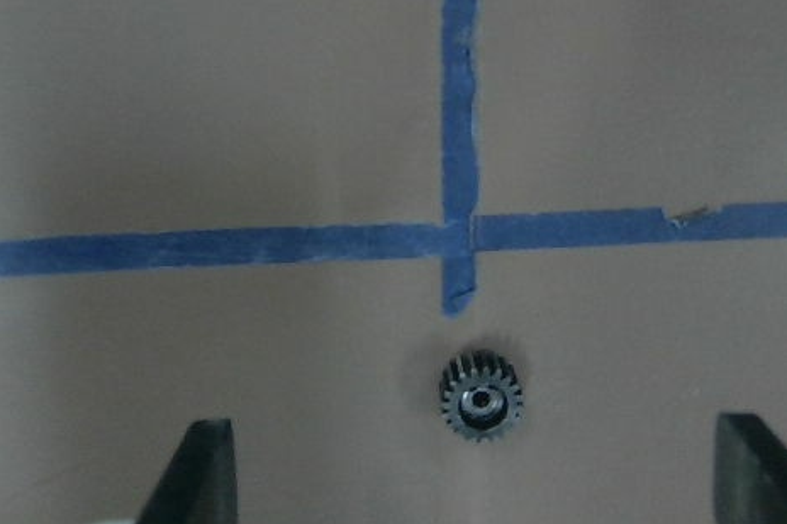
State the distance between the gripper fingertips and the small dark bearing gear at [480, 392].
54mm
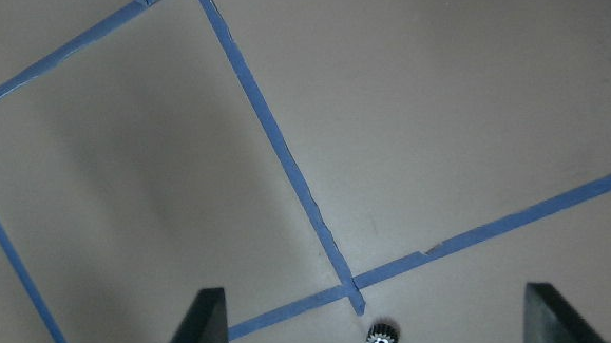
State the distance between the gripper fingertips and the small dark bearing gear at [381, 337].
203mm
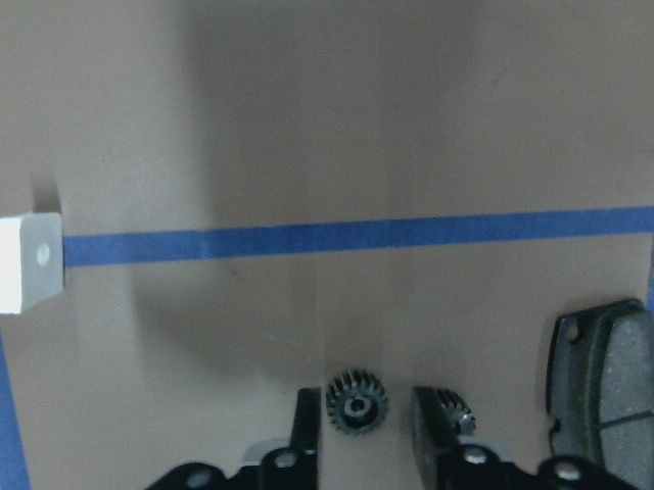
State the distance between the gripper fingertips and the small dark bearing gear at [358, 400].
14mm
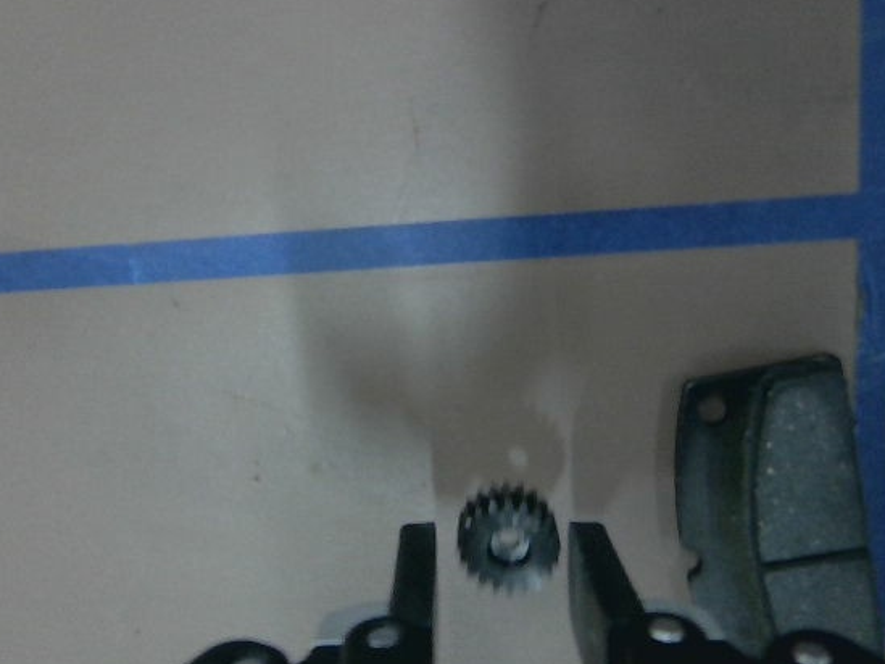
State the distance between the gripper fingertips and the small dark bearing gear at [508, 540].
19mm
